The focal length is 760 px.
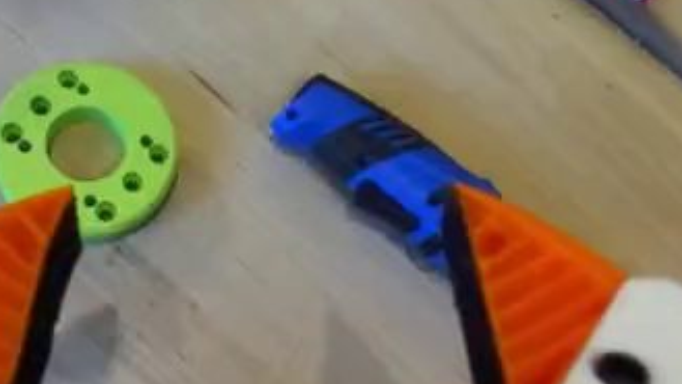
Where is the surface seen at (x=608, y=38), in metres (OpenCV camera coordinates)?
(0.166, -0.097, 0.499)

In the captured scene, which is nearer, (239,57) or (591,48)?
(239,57)

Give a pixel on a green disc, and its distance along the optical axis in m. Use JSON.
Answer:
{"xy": [83, 146], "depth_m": 0.362}

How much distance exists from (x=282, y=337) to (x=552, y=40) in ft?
0.83

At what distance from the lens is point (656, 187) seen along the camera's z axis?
1.562 ft

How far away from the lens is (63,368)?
0.34m

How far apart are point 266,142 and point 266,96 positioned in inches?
1.04

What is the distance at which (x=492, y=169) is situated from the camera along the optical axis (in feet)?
1.45

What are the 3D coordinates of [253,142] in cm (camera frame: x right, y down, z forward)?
(-4.6, -2.6, 39.8)

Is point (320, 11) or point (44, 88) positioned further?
point (320, 11)

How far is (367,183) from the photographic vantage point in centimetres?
38.2

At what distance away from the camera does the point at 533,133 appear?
45.9 centimetres

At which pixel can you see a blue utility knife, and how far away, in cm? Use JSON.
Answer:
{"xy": [372, 169], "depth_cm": 38.0}

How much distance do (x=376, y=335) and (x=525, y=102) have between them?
171mm

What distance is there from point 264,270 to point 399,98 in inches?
5.07

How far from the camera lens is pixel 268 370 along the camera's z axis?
1.204 feet

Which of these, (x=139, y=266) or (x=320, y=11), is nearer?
(x=139, y=266)

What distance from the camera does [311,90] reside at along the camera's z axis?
0.38 meters

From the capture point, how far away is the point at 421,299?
405 mm
